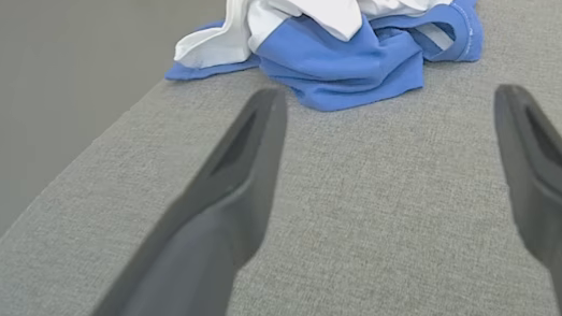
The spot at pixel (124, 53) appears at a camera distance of 43.9 in.
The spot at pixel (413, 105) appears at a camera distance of 13.3 in.
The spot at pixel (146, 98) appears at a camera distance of 16.4 in.
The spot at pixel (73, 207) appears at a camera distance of 13.5 in.
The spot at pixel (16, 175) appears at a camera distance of 35.1 in.
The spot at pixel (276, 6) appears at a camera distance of 13.4 in.
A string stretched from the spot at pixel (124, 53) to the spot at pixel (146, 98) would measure 29.5 in.
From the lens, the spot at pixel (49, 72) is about 43.0 in away.
